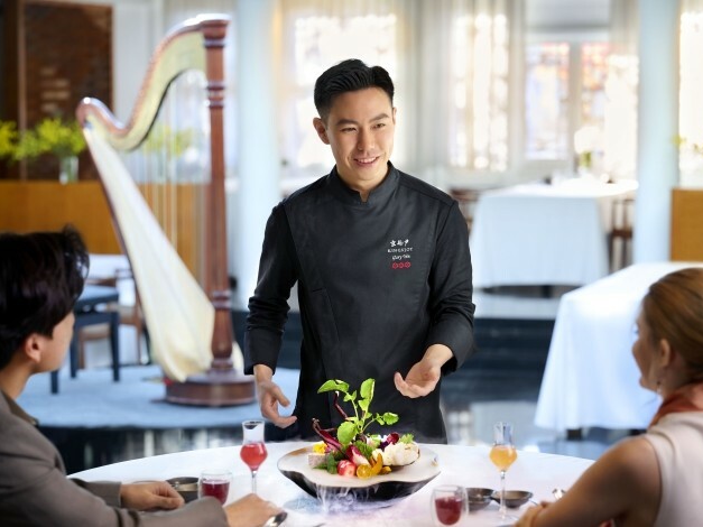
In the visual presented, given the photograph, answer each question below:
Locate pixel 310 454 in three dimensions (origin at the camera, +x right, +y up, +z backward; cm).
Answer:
(-7, -34, -230)

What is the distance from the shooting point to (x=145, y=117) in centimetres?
619

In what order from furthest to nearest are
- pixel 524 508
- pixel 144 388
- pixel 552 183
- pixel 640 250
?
pixel 552 183, pixel 640 250, pixel 144 388, pixel 524 508

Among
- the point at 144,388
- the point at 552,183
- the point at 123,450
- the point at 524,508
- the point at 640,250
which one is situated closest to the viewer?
the point at 524,508

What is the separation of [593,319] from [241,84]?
15.1 ft

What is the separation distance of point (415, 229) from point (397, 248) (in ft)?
0.18

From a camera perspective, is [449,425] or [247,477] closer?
[247,477]

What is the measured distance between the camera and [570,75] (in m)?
13.4

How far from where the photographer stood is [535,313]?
9.11m

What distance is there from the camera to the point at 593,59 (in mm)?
13470

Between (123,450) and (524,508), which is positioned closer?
(524,508)

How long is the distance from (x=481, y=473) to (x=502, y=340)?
20.0 feet

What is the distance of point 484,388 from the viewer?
742 cm

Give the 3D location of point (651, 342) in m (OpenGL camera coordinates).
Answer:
(0.41, -0.11, -1.77)

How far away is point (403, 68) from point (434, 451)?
34.9 ft

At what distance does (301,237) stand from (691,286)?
111cm

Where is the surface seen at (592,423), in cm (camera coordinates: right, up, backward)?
(109, -72, -581)

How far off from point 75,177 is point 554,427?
555 cm

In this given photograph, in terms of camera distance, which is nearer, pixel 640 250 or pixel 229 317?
pixel 229 317

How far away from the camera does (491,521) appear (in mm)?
2164

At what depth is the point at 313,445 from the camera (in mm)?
2460

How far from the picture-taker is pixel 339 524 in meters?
2.14

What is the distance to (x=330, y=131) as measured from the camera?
2.57m
